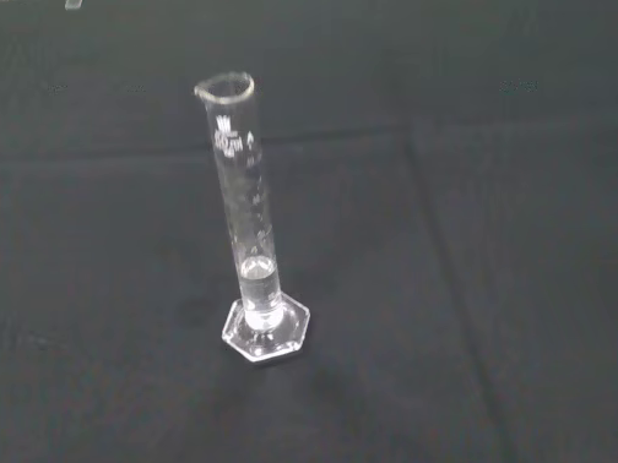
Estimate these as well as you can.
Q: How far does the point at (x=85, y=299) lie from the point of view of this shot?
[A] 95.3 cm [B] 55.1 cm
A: B
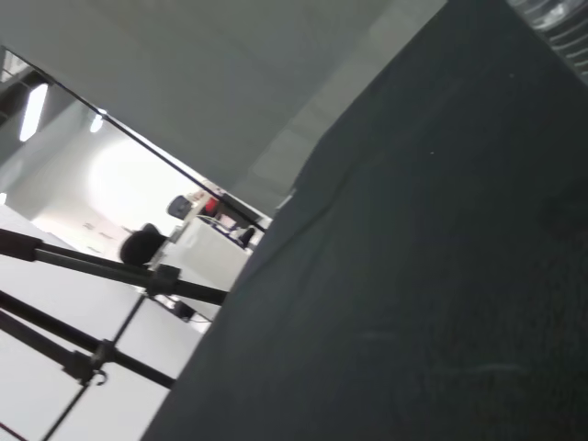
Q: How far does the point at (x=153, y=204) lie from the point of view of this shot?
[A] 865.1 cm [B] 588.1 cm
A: B
